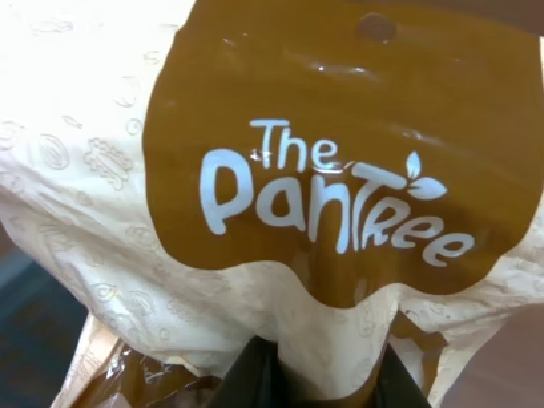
Question: Depth estimate for the spot at (375, 348), please.
a) 3in
b) 2in
Answer: a

Question: Depth estimate for the spot at (188, 336), please.
a) 8in
b) 4in
c) 2in
d) 17in
Answer: b

Question: Depth estimate for the spot at (476, 378), please.
a) 6in
b) 20in
c) 9in
d) 14in
Answer: b

Question: Depth estimate for the spot at (113, 113), please.
a) 5in
b) 7in
c) 2in
d) 3in
Answer: d

Question: Depth estimate for the spot at (329, 61), please.
a) 3in
b) 4in
c) 7in
d) 10in
Answer: a

Question: Depth estimate for the spot at (523, 43), please.
a) 2in
b) 3in
Answer: b

Question: the depth at the spot at (256, 251)?
a) 2in
b) 6in
c) 3in
d) 11in
Answer: c

Question: Estimate how far the spot at (375, 348) lies from the spot at (523, 43) in the physical scene.
a) 1in
b) 3in
c) 2in
Answer: b

